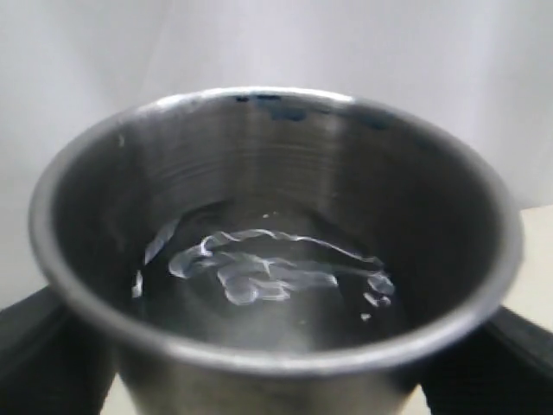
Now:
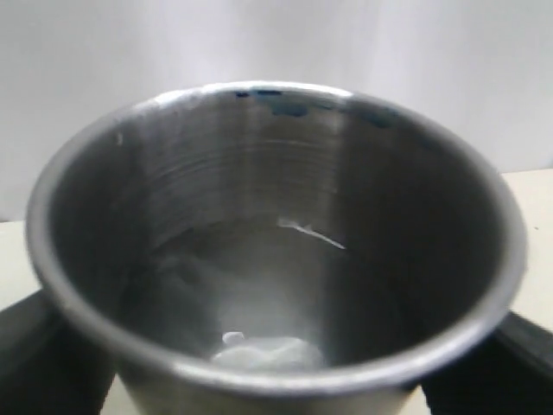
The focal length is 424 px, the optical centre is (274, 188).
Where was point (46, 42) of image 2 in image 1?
out of view
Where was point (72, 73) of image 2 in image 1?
out of view
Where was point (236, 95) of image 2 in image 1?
moved
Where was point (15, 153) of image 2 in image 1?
out of view
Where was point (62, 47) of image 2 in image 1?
out of view
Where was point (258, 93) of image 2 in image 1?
moved
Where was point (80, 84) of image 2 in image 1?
out of view
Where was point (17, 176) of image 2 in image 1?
out of view
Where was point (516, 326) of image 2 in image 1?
on the gripper
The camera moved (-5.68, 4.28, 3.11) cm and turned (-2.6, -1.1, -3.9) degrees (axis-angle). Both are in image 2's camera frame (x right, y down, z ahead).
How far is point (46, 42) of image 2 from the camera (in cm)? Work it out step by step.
In image 1: out of view, so can't triangulate
Depth ≈ 19.2 cm
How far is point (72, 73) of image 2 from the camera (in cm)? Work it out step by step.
In image 1: out of view, so can't triangulate
Depth ≈ 20.4 cm
